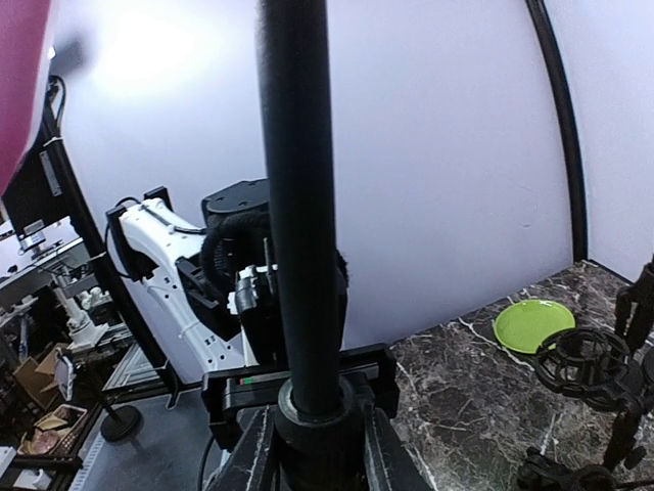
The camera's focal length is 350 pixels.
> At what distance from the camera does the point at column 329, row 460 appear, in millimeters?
76
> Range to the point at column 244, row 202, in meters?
0.208
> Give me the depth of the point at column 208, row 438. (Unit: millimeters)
558
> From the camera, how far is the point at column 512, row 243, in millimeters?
682
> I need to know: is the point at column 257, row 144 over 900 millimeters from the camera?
No
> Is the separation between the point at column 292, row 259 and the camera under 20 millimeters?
No
